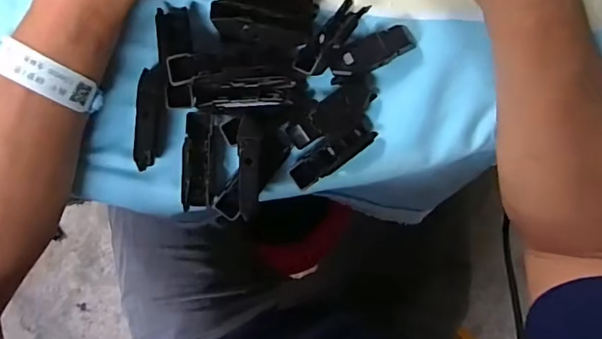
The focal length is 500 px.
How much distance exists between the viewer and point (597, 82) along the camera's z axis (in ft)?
1.002

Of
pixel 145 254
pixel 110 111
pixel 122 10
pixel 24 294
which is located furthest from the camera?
pixel 24 294

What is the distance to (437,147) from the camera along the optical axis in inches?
14.42

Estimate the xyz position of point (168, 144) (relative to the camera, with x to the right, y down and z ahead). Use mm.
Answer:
(-91, -17, 341)

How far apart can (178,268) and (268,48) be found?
0.360m

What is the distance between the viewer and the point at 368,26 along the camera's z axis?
35.7 cm

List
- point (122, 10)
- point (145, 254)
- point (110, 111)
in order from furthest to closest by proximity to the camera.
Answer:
point (145, 254), point (110, 111), point (122, 10)

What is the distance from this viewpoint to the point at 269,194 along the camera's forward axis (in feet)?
1.168

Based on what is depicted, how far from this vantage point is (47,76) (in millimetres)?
284

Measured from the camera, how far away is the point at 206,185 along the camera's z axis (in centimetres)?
34.2

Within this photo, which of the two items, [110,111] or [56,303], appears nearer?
[110,111]

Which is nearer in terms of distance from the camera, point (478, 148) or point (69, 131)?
point (69, 131)

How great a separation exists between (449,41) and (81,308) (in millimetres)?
1101

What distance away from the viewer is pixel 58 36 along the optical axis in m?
0.283

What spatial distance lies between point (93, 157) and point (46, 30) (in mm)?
92

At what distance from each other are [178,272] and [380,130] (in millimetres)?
354

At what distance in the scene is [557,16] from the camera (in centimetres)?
28.2

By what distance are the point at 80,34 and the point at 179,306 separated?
396mm

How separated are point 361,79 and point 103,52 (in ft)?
0.555

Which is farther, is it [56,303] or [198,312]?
[56,303]

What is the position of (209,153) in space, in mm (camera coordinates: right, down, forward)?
(-62, -11, 340)

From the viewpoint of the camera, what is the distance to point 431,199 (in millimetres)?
467

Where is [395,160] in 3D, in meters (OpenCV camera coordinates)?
(0.068, -0.007, 0.361)
